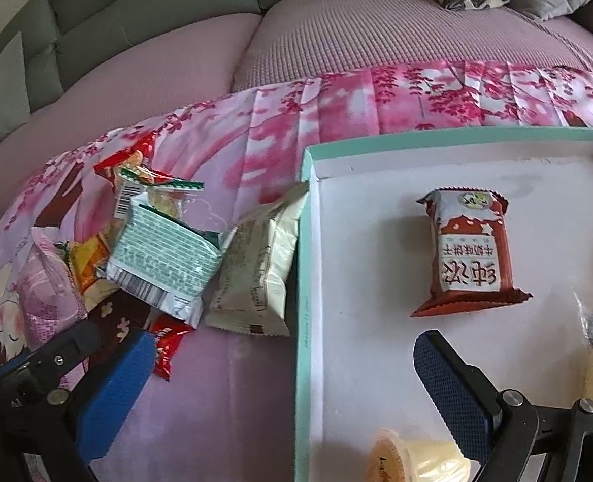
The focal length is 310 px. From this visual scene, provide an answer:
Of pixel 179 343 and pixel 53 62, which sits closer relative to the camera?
pixel 179 343

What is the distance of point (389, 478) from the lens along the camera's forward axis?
90mm

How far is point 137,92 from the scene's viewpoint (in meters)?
0.453

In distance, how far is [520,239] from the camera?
153mm

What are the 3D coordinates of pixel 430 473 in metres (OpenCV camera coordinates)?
(0.050, 0.085, 0.083)

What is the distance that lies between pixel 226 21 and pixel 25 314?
78.8 centimetres

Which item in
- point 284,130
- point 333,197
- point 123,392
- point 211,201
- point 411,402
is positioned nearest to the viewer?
point 123,392

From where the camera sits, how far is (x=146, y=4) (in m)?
0.638

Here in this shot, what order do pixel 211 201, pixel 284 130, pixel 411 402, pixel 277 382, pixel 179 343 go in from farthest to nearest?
1. pixel 284 130
2. pixel 211 201
3. pixel 179 343
4. pixel 277 382
5. pixel 411 402

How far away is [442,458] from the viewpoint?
0.089 m

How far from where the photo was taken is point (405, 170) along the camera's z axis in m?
0.202

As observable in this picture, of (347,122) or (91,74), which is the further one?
(91,74)

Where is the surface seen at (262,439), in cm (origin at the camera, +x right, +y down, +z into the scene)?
(-1.6, 9.9, 13.3)

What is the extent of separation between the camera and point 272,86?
32.0 centimetres

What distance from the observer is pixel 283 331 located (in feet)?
0.454

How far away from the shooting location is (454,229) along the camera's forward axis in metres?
0.143

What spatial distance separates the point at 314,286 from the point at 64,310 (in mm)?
131

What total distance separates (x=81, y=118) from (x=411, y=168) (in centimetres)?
60.7

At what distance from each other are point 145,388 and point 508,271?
0.688 feet

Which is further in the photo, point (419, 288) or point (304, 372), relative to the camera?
point (419, 288)

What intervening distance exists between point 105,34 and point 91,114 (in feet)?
1.610

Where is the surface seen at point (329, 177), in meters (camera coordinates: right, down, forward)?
(0.023, -0.044, 0.213)

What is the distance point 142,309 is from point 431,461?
19.2cm
